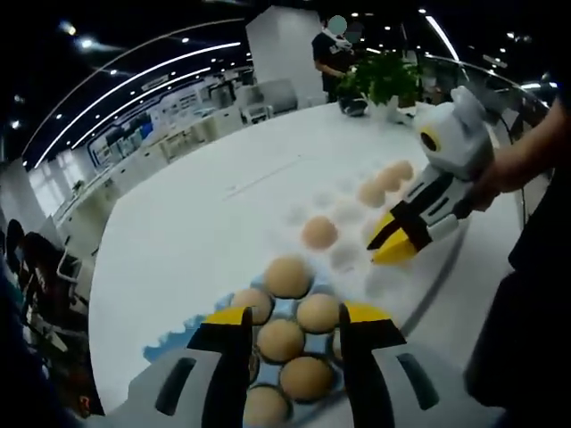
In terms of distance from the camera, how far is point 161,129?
6.410ft

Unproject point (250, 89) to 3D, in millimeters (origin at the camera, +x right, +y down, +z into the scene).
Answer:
(-630, -1946, 2363)

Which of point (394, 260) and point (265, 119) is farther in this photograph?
point (265, 119)

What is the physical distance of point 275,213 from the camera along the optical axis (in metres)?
0.334

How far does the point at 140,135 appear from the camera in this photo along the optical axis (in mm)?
2387

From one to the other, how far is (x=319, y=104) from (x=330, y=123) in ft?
6.534

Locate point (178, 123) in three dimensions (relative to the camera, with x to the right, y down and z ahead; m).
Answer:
(-1.744, -1.452, 2.290)

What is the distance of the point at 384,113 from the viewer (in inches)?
25.64

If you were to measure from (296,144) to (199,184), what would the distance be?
0.328 metres

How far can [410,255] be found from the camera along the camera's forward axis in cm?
15.5

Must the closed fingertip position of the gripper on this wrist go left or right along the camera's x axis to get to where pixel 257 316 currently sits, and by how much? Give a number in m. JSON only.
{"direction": "left", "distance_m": 0.030}

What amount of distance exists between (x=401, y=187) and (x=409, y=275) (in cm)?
16.7

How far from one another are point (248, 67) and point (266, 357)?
5.455 metres

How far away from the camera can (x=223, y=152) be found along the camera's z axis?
671 mm

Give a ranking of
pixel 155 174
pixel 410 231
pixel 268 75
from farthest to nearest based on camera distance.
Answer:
pixel 268 75 → pixel 155 174 → pixel 410 231

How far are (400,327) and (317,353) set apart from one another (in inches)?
3.08

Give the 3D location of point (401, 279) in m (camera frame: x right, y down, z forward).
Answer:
(0.114, 0.065, 0.166)

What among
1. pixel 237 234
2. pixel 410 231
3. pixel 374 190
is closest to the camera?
pixel 410 231

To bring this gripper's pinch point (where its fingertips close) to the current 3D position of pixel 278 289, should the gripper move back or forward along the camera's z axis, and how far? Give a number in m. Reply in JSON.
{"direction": "forward", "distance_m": 0.051}

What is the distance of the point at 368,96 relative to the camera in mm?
638

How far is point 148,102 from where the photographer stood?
2.979 meters

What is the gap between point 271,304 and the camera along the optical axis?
17.3 centimetres

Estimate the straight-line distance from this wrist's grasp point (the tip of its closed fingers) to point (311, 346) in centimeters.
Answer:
6.2

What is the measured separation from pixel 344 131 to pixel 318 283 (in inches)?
23.69

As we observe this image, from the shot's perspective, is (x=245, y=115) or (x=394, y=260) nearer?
(x=394, y=260)

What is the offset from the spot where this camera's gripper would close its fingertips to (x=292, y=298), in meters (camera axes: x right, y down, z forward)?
(0.003, 0.030, 0.052)

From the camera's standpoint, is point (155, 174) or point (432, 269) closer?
point (432, 269)
